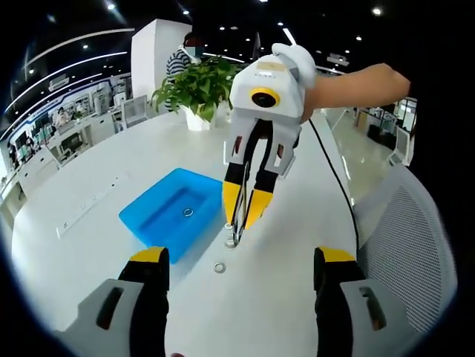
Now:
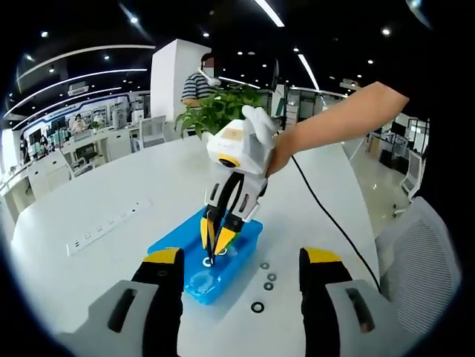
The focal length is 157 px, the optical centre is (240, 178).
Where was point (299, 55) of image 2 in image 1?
[284, 29]
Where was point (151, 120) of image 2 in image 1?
[134, 101]
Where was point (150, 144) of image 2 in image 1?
[133, 124]
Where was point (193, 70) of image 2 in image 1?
[175, 48]
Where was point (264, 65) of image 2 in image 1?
[247, 39]
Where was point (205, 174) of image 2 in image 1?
[182, 145]
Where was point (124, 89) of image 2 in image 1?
[105, 75]
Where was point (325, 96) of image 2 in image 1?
hidden
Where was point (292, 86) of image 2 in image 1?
hidden
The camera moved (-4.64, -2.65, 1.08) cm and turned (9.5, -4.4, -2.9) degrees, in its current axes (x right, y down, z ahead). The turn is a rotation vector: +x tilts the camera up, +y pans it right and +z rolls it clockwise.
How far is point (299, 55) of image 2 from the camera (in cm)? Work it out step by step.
Same point in image 1: (284, 29)
Lens distortion: too large to triangulate
Estimated depth ~ 298.7 cm
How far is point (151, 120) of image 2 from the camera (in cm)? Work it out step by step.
Same point in image 1: (134, 101)
Lens distortion: too large to triangulate
Estimated depth ~ 200.6 cm
